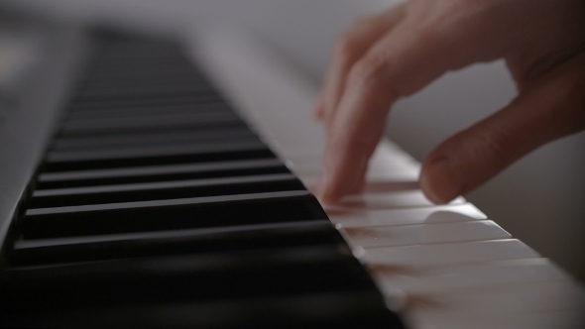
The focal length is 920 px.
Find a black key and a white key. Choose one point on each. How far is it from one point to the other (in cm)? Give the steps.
Black key: at (175, 244), depth ≈ 24.0 cm
White key: at (471, 275), depth ≈ 22.9 cm
Gap across the image ≈ 7.5 cm
Depth gap = 24.0 − 22.9 = 1.1 cm
Distance = √(gap across the image² + depth gap²) = √(7.5² + 1.1²) = 7.6 cm
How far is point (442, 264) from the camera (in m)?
0.234
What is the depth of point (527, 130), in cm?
28.3
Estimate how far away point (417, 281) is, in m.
0.226
